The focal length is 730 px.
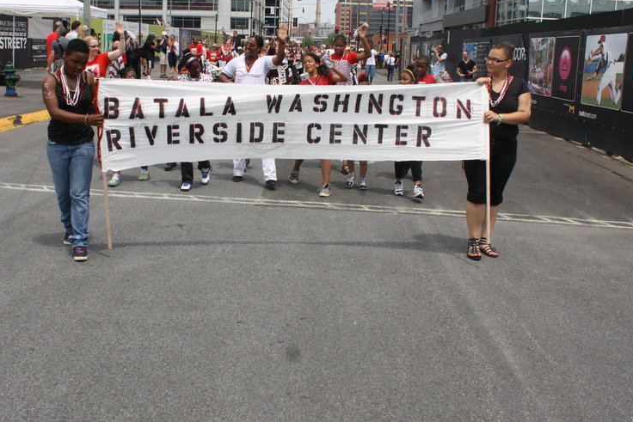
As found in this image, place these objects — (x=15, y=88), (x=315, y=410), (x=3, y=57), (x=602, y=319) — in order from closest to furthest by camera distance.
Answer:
(x=315, y=410), (x=602, y=319), (x=15, y=88), (x=3, y=57)

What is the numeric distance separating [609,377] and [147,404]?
8.49 feet

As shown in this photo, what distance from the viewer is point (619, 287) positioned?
612 centimetres

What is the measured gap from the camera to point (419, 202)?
9468mm

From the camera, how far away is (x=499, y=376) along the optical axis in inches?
166

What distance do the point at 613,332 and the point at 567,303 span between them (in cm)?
57

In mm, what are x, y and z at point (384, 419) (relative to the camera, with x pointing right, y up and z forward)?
(329, -1027, 3663)

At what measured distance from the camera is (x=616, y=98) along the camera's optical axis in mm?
14092

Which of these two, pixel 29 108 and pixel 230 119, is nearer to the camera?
pixel 230 119

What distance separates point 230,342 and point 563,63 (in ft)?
48.4

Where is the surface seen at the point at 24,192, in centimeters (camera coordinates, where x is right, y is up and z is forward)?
(-349, 22, 857)

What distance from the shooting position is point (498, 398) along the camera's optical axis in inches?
156

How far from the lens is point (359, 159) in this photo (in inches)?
286

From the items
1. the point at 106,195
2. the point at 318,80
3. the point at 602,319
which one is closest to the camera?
the point at 602,319

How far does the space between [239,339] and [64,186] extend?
259cm

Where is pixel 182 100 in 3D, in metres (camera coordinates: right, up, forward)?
(-1.25, 1.04, 6.75)

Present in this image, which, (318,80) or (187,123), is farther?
(318,80)

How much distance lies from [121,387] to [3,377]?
2.14 ft

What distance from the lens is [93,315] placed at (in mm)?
4819

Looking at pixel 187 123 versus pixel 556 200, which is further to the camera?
pixel 556 200

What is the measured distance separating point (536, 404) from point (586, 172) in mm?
9314

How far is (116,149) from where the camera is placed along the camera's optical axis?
6.61m

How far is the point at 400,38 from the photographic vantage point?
65.4m
